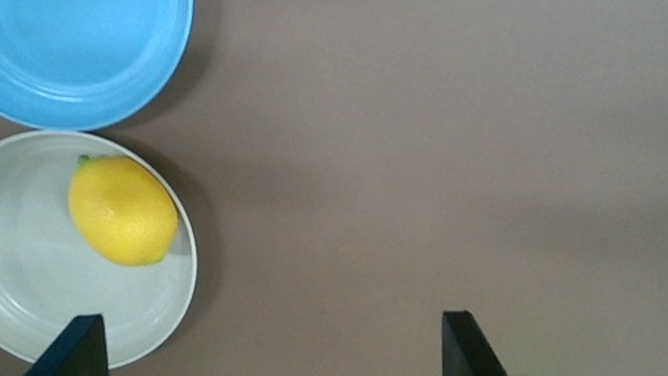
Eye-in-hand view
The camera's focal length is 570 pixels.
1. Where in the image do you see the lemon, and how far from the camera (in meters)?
<124, 213>, 0.38 m
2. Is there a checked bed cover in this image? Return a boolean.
False
